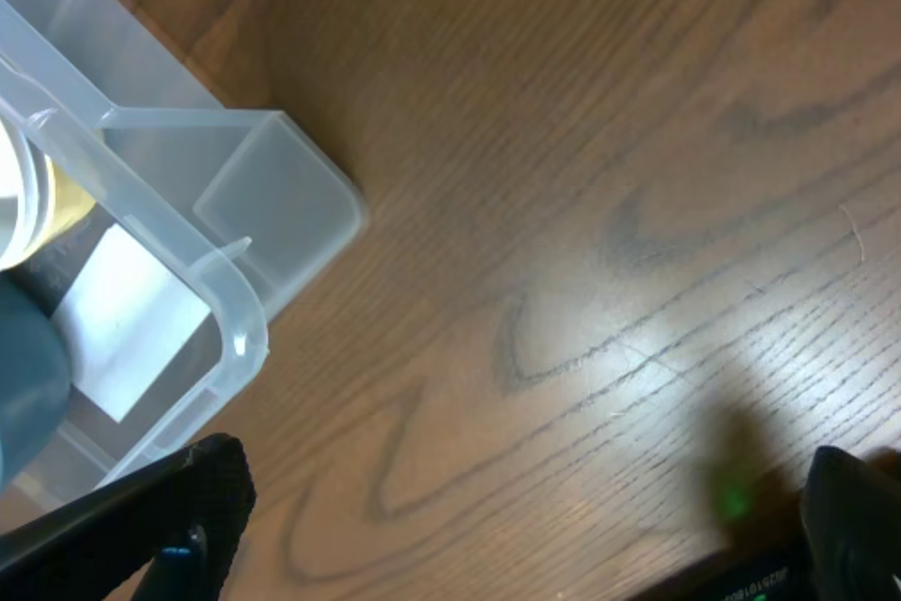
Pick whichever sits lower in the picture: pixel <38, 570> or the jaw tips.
Pixel <38, 570>.
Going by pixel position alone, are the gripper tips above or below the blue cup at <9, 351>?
Below.
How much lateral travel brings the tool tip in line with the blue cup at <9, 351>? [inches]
10 in left.
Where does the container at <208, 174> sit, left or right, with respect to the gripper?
Left.
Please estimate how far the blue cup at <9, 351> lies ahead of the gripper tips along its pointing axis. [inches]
7 in.
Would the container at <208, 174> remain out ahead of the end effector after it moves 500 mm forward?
No.
